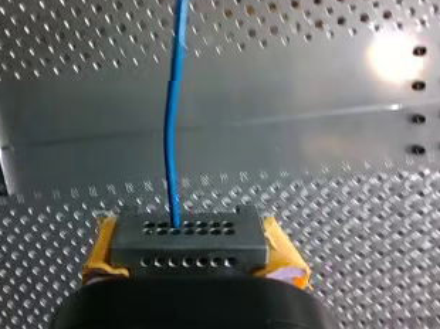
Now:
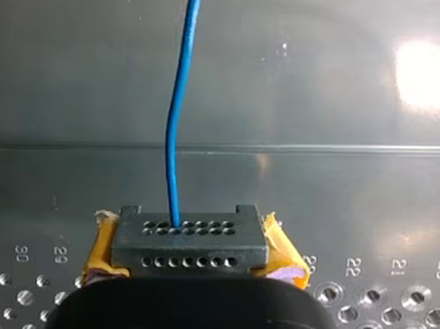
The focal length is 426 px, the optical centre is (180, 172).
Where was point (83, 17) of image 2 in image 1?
[72, 85]
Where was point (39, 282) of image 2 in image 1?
[65, 208]
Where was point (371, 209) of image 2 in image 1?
[207, 153]
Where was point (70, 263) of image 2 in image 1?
[79, 196]
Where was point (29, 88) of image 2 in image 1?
[51, 117]
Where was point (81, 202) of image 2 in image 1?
[80, 166]
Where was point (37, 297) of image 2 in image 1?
[65, 215]
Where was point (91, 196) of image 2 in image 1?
[85, 163]
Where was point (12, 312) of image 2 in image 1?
[54, 225]
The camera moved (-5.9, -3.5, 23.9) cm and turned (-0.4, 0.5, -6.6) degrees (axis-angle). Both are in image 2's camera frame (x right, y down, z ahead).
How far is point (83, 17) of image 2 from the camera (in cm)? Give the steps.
Match in image 1: (72, 85)
Lens distortion: small
Without the rotation = (72, 85) rotated by (0.4, -0.5, 6.6) degrees = (79, 70)
Disparity in y = 70 - 17 = 53 px
Pixels from centre = 70 - 172 = -102 px
Depth = (focal length · move down - pixels from centre · move ahead) / disparity = (426 · (-3.5) - (-102) · 23.9) / 53 = (-1491 - (-2437.8)) / 53 = 946.8 / 53 = 17.9 cm
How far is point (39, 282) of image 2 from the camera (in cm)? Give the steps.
Match in image 1: (65, 208)
Lens distortion: small
Without the rotation = (65, 208) rotated by (0.4, -0.5, 6.6) degrees = (58, 191)
Disparity in y = 191 - 282 = -91 px
Pixels from centre = 191 - 172 = 19 px
Depth = (focal length · move down - pixels from centre · move ahead) / disparity = (426 · (-3.5) - 19 · 23.9) / (-91) = (-1491 - 454.1) / (-91) = -1945.1 / (-91) = 21.4 cm
